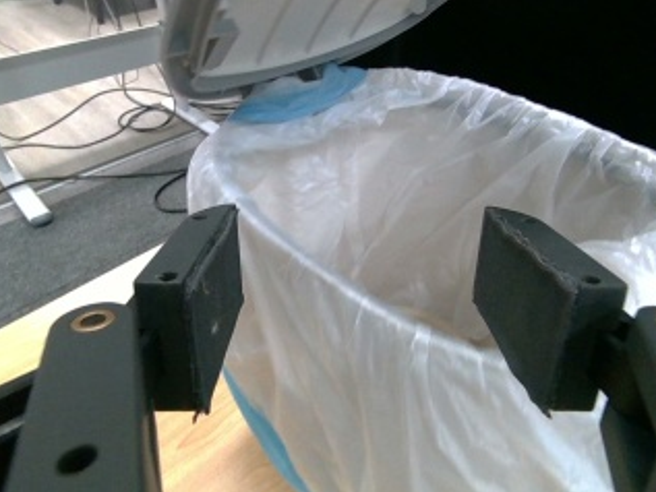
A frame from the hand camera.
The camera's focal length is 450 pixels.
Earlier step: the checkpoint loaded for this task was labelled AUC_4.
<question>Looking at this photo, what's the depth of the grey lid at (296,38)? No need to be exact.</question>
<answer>I'd say 0.22 m.</answer>
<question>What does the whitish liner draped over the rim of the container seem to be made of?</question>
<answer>It seems to be made of thin plastic film.</answer>
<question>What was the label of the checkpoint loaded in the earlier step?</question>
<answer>AUC_4</answer>
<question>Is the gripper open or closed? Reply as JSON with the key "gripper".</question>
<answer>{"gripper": "open"}</answer>
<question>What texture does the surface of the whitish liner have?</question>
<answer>It is covered in wrinkles and creases.</answer>
